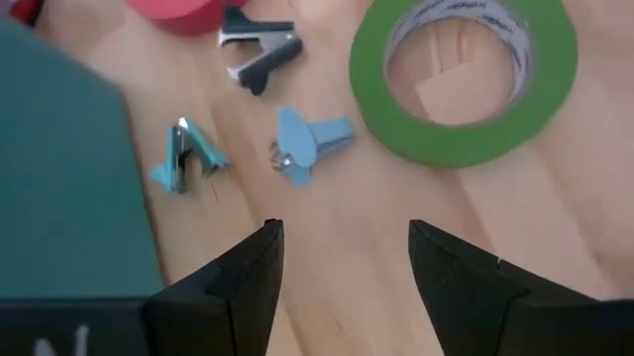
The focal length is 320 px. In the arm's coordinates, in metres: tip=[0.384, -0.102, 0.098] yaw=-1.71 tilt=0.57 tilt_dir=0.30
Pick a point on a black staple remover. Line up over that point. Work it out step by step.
Black staple remover: pixel (273, 62)
Going straight down, the gripper lands at: (378, 234)
Offset right in the picture ≈ -0.064 m
Offset up in the picture ≈ 0.117 m
Picture right, in the arm's axes = (cos(yaw), sin(yaw)) = (cos(-1.71), sin(-1.71)) = (-0.139, -0.990)
Picture up, in the arm's axes = (-sin(yaw), cos(yaw)) = (0.990, -0.139)
Move = offset right * picture right + offset up * picture up = -0.064 * (-0.139, -0.990) + 0.117 * (0.990, -0.139) = (0.125, 0.047) m
New position = tip + move = (0.384, -0.102) + (0.125, 0.047) = (0.509, -0.055) m
Distance to move = sqrt(0.125^2 + 0.047^2) = 0.134 m
Lined up to begin with (within 0.02 m)? 0.134 >= 0.02, so no
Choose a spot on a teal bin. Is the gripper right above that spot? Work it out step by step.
Teal bin: pixel (59, 188)
Going straight down, the gripper lands at: (378, 234)
Offset right in the picture ≈ -0.163 m
Offset up in the picture ≈ 0.027 m
Picture right, in the arm's axes = (cos(yaw), sin(yaw)) = (cos(-1.71), sin(-1.71)) = (-0.139, -0.990)
Picture up, in the arm's axes = (-sin(yaw), cos(yaw)) = (0.990, -0.139)
Move = offset right * picture right + offset up * picture up = -0.163 * (-0.139, -0.990) + 0.027 * (0.990, -0.139) = (0.049, 0.158) m
New position = tip + move = (0.384, -0.102) + (0.049, 0.158) = (0.433, 0.056) m
Distance to move = sqrt(0.049^2 + 0.158^2) = 0.165 m
Lined up (within 0.02 m)? 0.165 >= 0.02, so no
